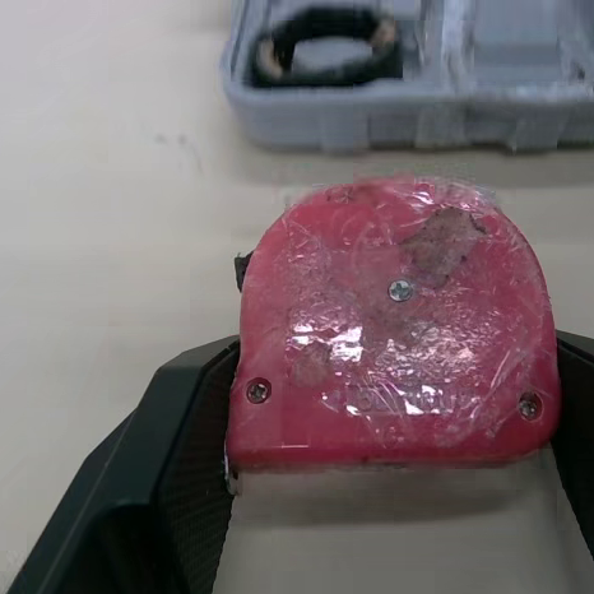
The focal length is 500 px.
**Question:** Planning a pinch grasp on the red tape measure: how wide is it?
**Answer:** 5.5 cm

